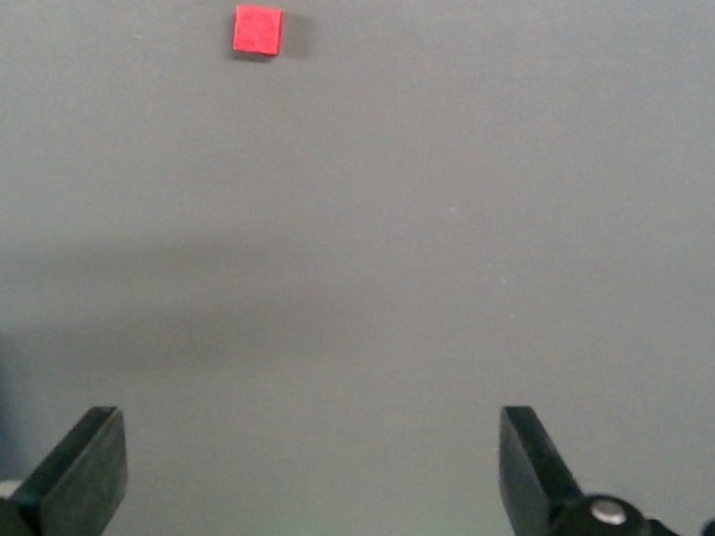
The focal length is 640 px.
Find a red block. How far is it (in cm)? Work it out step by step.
Position in the image: (259, 23)
Endpoints: (234, 28), (280, 32)
Apparent size = sqrt((280 - 234)^2 + (32 - 28)^2) = 46 px
Real size: about 3.8 cm
Depth = focal length * real size / apparent size = 640 * 3.8 / 46 = 52.9 cm
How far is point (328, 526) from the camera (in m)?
0.673
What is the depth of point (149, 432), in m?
0.645
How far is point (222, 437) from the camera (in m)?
0.647
